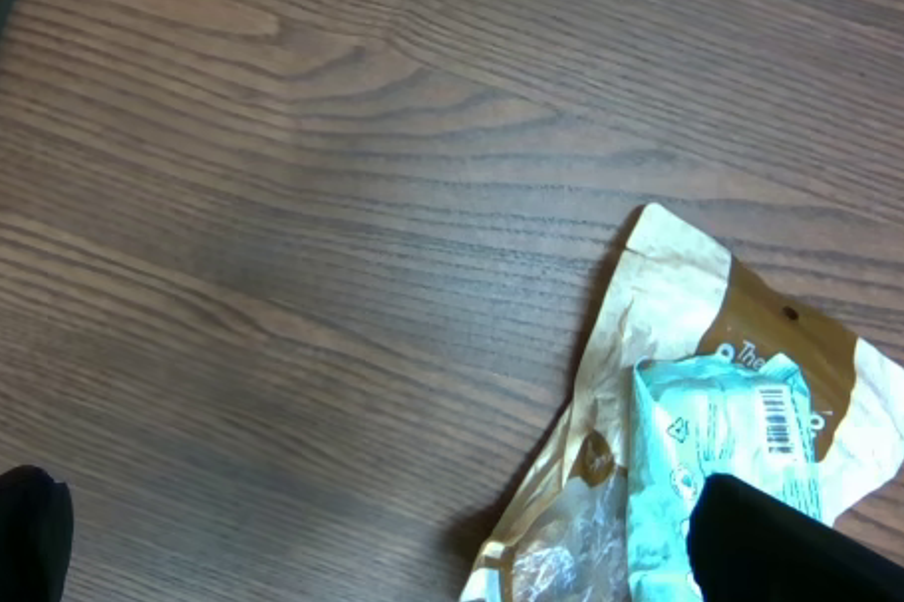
Question: If you want to line up with the teal packet, is it a left or a right move?
Answer: Right

Question: Say the depth of the teal packet. [mm]
Answer: 238mm

